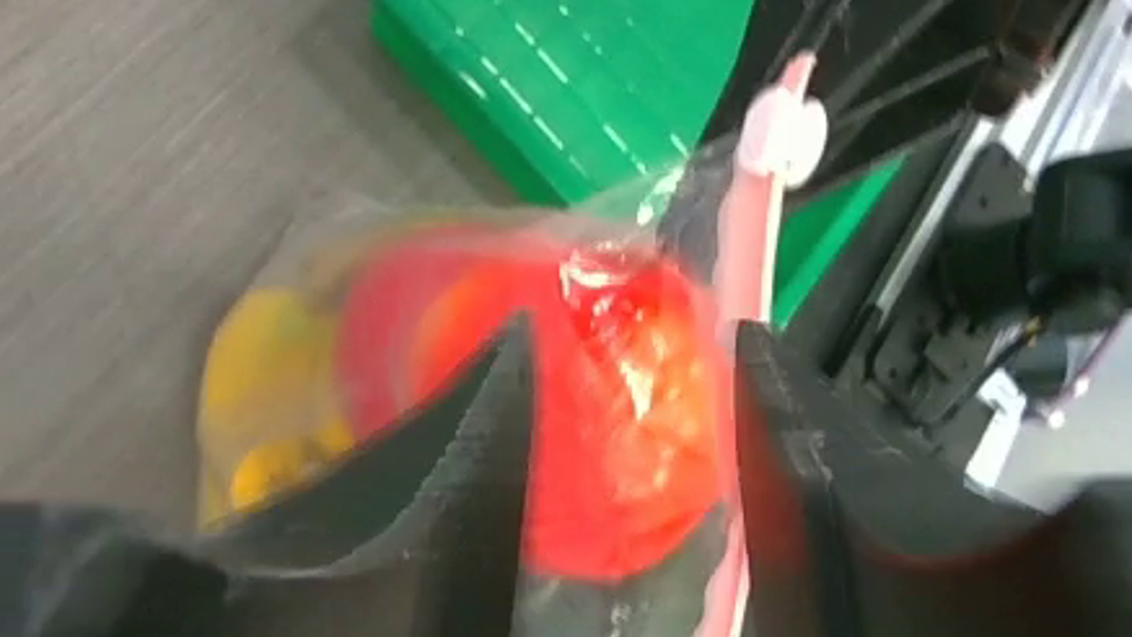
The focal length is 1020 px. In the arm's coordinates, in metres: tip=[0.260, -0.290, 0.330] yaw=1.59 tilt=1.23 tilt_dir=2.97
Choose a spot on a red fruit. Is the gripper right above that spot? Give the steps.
Red fruit: at (625, 449)
Going straight down, the gripper lands at: (282, 460)
Gap right in the picture: about 0.023 m
Gap up in the picture: about -0.012 m
Picture right, in the arm's axes = (cos(yaw), sin(yaw)) = (cos(1.59), sin(1.59)) = (-0.019, 1.000)
Picture up, in the arm's axes = (-sin(yaw), cos(yaw)) = (-1.000, -0.019)
Move = gap right * picture right + gap up * picture up = 0.023 * (-0.019, 1.000) + (-0.012) * (-1.000, -0.019) = (0.012, 0.023) m
Goal = tip + move = (0.260, -0.290) + (0.012, 0.023) = (0.272, -0.267) m
Distance to move = sqrt(0.012^2 + 0.023^2) = 0.026 m
Lined up (within 0.02 m)? 0.026 >= 0.02, so no
